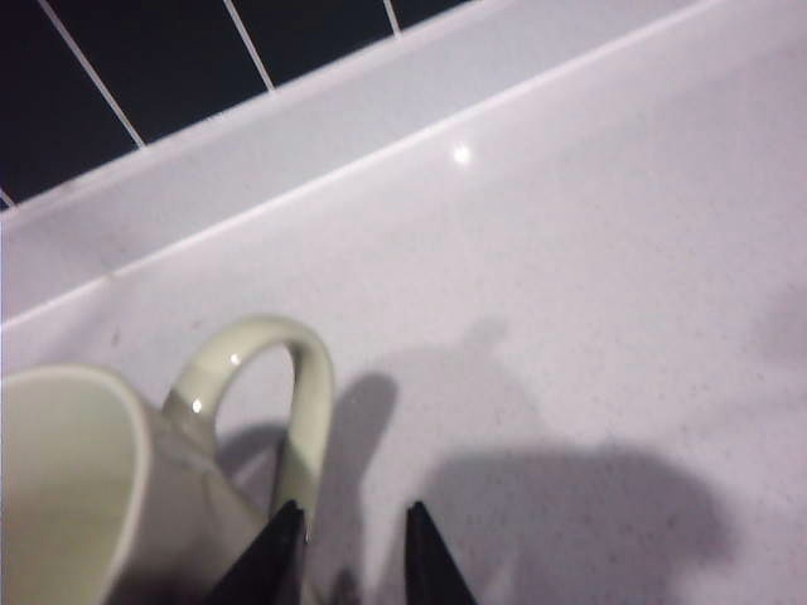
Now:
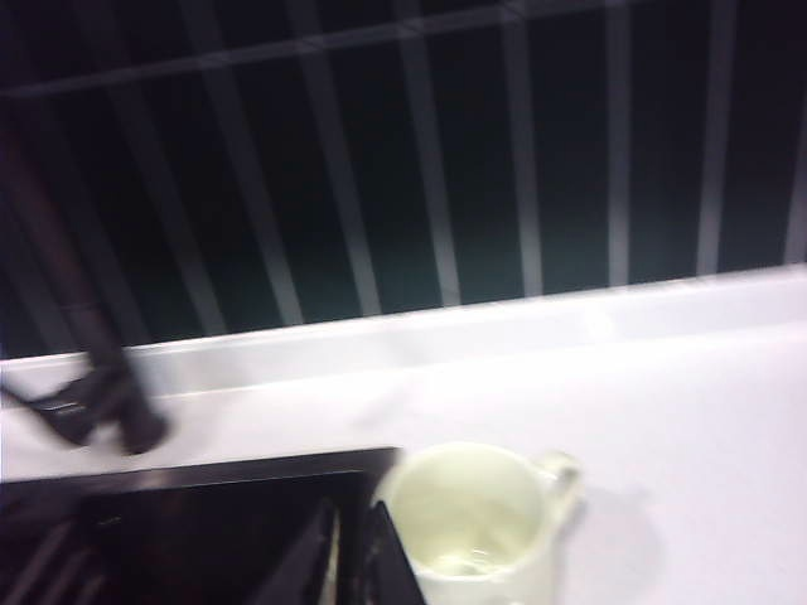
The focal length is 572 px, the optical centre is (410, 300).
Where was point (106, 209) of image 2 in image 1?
out of view
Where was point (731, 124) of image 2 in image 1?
out of view
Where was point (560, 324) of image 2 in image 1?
[325, 114]
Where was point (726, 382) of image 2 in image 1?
[589, 116]
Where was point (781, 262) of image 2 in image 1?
out of view
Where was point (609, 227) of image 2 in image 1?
out of view
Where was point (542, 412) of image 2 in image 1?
[327, 259]
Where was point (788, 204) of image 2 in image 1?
out of view
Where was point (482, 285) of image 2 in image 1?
[170, 85]
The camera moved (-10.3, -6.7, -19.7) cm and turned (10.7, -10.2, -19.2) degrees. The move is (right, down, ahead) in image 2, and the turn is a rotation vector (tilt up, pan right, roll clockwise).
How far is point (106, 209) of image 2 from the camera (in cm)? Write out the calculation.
Match in image 1: out of view, so can't triangulate
Estimated depth ≈ 50.7 cm
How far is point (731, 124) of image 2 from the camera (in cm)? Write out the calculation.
Match in image 1: out of view, so can't triangulate
Estimated depth ≈ 46.8 cm
